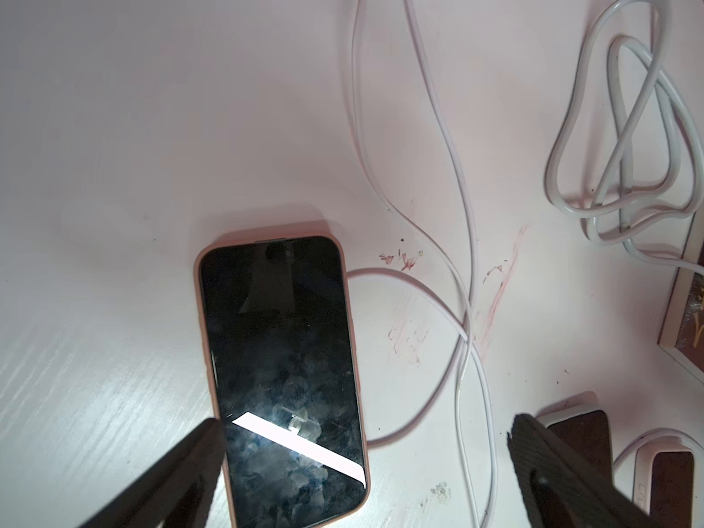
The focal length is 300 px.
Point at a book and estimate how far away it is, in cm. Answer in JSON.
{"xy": [697, 331], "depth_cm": 29.3}
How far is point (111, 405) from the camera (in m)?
0.138
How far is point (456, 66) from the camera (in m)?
0.207
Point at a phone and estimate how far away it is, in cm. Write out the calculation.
Pixel: (272, 287)
Edge pixels: (212, 392), (356, 374)
Size in the image = √((356 - 212)² + (392 - 374)²) = 145 px
Physical size ≈ 7.3 cm
Distance = focal length × physical size / size in the image = 300 × 7.3 / 145 = 15.1 cm
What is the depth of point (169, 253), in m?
0.147
